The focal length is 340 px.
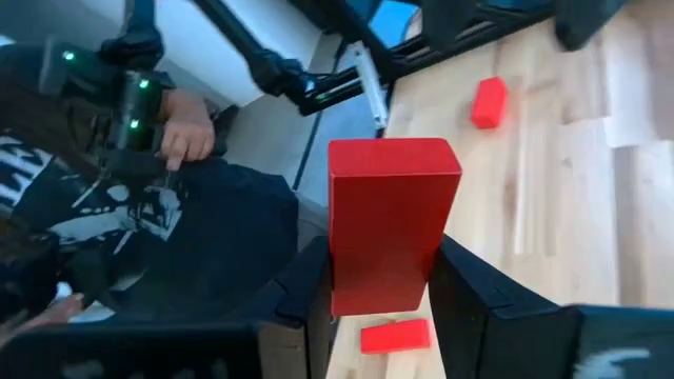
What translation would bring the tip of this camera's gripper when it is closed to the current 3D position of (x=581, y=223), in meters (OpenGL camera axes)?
(0.222, -0.014, -0.221)

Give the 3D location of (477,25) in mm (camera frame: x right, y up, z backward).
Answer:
(212, 260, -534)

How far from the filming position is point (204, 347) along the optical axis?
0.04m

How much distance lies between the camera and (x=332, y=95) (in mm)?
785

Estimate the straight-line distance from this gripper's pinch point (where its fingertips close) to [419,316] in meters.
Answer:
0.33

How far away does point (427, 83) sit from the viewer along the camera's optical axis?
1.921 feet

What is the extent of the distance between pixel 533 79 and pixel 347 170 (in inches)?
18.24

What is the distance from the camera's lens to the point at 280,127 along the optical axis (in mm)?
2935

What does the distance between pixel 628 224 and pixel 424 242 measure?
320 millimetres

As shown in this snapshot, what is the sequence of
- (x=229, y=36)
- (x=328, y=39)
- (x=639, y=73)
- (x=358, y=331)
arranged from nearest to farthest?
(x=639, y=73) < (x=358, y=331) < (x=229, y=36) < (x=328, y=39)

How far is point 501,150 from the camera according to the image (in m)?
0.43

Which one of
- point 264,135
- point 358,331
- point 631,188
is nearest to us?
point 631,188

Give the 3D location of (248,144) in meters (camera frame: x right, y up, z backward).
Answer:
(-0.914, 0.441, -3.278)

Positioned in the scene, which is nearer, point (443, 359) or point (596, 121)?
point (443, 359)

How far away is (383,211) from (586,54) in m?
0.46

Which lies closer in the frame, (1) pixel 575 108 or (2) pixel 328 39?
(1) pixel 575 108

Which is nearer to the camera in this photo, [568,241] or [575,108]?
[568,241]

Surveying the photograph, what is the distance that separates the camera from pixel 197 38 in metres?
2.94

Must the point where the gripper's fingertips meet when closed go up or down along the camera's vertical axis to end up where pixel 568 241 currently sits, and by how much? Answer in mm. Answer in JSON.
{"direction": "down", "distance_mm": 31}

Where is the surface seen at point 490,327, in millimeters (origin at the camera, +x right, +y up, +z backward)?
(26, -25, -61)

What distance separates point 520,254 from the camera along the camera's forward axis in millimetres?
358

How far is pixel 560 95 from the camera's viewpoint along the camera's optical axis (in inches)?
15.96

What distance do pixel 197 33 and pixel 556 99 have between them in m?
3.16

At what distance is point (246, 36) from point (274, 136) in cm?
230.2

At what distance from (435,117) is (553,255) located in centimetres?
27.7

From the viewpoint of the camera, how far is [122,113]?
1.263 ft

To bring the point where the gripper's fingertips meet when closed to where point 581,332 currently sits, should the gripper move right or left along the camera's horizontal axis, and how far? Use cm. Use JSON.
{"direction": "right", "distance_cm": 1.8}
